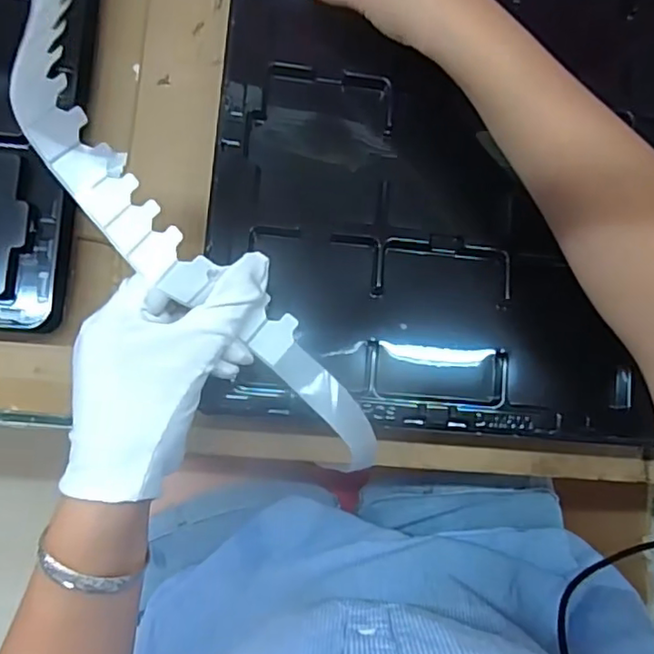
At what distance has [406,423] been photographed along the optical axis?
0.361 metres

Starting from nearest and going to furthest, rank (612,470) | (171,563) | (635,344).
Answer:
1. (635,344)
2. (612,470)
3. (171,563)

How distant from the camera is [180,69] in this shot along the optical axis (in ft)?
1.456

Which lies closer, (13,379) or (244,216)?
(244,216)

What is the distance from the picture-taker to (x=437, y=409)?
0.362 metres

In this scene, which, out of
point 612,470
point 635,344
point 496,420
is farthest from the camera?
point 612,470

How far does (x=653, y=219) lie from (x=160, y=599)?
1.560 feet

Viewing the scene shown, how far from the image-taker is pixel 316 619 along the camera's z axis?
358 mm

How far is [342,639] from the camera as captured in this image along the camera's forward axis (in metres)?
0.331

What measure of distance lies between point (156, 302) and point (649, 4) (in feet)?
1.277

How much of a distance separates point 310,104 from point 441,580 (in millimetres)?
366

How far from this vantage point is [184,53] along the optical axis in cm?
44.6

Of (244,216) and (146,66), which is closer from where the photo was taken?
(244,216)

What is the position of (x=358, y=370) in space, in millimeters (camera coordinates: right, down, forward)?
(20, 27, 363)

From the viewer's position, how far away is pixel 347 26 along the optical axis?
0.398 metres

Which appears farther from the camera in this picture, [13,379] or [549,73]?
[13,379]

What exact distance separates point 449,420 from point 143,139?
11.38 inches

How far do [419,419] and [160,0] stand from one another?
35.7 cm

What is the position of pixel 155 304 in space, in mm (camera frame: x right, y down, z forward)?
(-85, -11, 305)

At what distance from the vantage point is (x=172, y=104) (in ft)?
1.442

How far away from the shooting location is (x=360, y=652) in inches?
12.32

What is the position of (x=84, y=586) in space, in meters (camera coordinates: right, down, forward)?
(-0.124, 0.134, 0.310)

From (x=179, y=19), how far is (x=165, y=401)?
0.305 meters
